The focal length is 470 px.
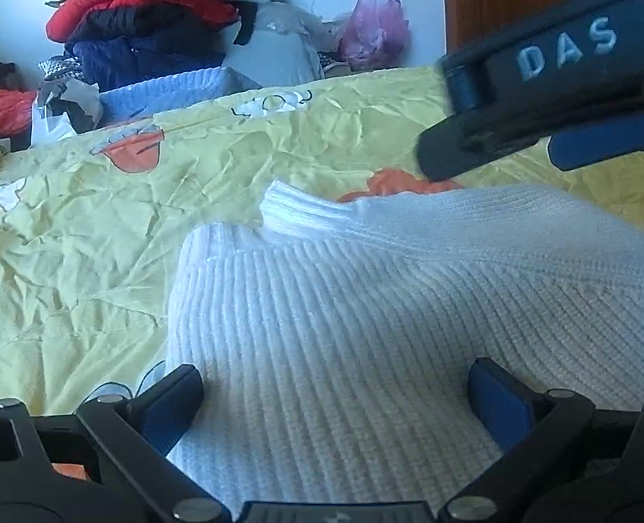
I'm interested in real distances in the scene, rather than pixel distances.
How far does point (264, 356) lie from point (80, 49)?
1603 mm

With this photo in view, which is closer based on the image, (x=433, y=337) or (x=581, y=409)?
(x=581, y=409)

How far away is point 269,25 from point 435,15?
0.898 meters

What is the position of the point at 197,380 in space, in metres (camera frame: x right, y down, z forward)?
(-0.037, 0.035, 0.131)

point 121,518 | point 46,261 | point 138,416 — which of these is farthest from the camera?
point 46,261

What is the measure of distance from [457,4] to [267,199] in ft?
7.022

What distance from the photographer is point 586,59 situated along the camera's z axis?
66 mm

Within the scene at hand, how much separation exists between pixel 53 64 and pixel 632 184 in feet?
5.485

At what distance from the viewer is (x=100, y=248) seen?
319mm

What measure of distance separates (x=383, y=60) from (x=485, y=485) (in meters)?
1.994

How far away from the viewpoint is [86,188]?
39.9cm

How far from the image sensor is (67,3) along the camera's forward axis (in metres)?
1.347

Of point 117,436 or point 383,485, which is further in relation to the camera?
point 383,485

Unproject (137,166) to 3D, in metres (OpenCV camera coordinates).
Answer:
(-0.181, -0.093, 0.427)

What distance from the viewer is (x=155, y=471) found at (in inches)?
2.75

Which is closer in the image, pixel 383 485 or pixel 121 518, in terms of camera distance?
pixel 121 518

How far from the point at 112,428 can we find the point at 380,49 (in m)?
1.956

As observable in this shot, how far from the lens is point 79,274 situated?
294 mm

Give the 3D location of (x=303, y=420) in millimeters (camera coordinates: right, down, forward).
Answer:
(-5, 44, 124)

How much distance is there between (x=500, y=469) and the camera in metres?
0.068

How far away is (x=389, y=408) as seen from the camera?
12.5 centimetres

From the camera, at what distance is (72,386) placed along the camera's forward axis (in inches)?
8.34

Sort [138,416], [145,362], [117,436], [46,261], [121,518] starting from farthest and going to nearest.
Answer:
[46,261] > [145,362] > [138,416] > [117,436] > [121,518]
